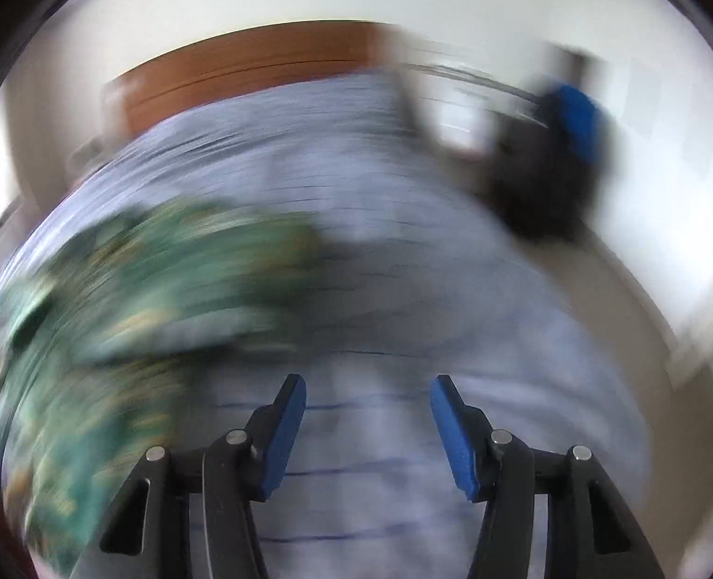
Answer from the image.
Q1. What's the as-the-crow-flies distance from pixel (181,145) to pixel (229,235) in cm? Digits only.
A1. 113.8

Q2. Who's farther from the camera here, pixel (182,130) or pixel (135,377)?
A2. pixel (182,130)

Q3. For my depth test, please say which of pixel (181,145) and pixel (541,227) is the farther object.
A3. pixel (541,227)

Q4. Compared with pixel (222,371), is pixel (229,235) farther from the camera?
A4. yes

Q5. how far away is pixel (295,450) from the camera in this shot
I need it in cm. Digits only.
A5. 19.5

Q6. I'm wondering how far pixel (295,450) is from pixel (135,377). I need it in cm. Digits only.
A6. 15.9

